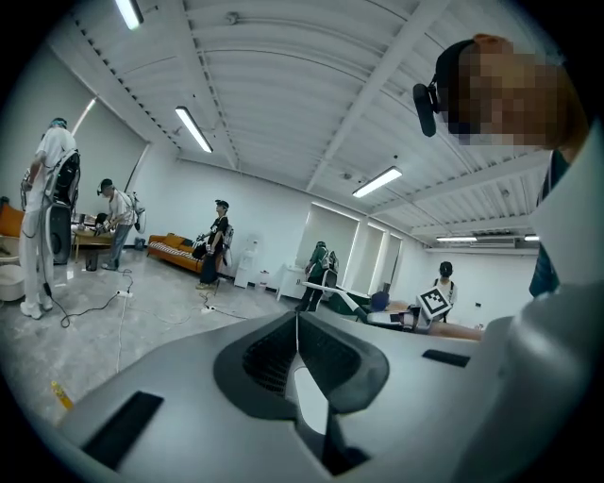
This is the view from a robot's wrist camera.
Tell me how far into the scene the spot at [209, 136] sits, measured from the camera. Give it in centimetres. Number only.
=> 220.5
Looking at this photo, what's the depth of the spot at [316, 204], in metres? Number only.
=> 3.750
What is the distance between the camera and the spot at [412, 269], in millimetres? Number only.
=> 4259
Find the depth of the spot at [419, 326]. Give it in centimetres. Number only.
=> 22.7
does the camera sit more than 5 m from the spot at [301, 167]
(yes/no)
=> No.
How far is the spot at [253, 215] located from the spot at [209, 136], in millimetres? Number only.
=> 2018
